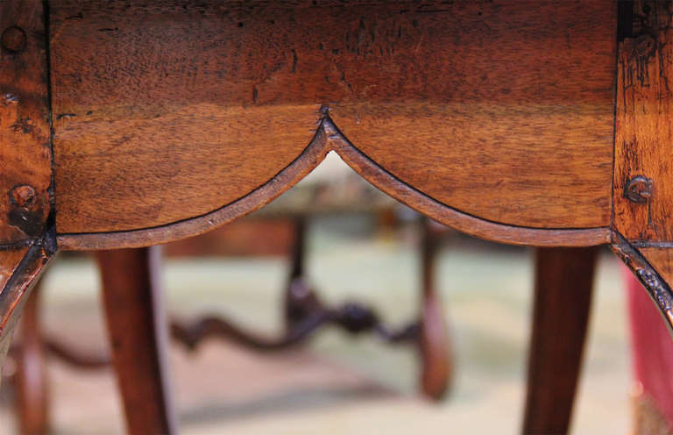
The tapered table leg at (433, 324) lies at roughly 206 centimeters from the camera.
